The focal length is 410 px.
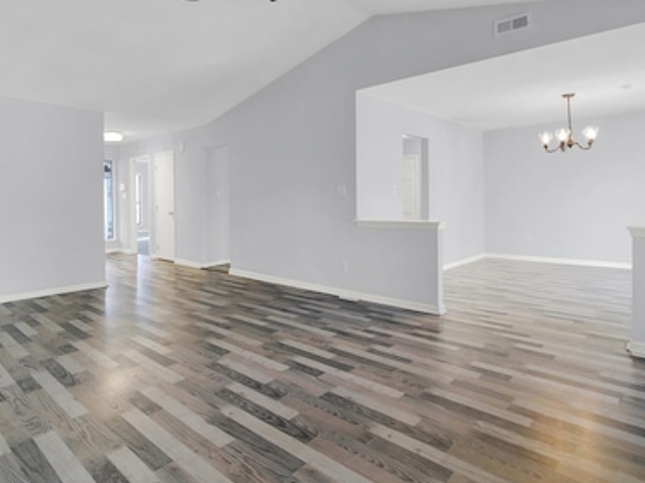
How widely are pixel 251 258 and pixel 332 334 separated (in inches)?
110

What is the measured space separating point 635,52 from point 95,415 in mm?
5141

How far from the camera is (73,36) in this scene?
12.3ft

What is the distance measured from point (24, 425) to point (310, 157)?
4085mm

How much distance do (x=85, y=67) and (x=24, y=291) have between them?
287cm

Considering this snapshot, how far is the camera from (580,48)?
365 cm

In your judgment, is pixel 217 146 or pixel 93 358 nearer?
pixel 93 358

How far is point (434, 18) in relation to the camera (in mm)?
4161

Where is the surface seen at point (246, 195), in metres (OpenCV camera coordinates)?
(-1.20, -0.75, 6.29)

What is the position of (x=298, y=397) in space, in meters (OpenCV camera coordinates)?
(-0.16, 0.94, 2.67)

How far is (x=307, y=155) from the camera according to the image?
5479 millimetres

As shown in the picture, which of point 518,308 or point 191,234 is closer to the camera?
point 518,308

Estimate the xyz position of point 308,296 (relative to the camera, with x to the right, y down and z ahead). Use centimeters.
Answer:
(-20, 65, 531)

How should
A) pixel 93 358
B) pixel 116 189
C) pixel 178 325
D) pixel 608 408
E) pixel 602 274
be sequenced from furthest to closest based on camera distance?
pixel 116 189 > pixel 602 274 > pixel 178 325 > pixel 93 358 > pixel 608 408

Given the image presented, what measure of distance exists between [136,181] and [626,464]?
9.21m

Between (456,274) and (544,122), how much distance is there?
3225 mm

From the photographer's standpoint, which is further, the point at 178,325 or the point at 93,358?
the point at 178,325

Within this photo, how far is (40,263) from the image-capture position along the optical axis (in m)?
5.18

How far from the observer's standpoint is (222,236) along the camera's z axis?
25.6 ft

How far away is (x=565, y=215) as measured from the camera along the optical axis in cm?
755

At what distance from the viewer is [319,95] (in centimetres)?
527

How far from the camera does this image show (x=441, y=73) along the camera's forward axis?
429 cm

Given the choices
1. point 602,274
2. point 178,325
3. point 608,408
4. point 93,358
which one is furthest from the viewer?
point 602,274
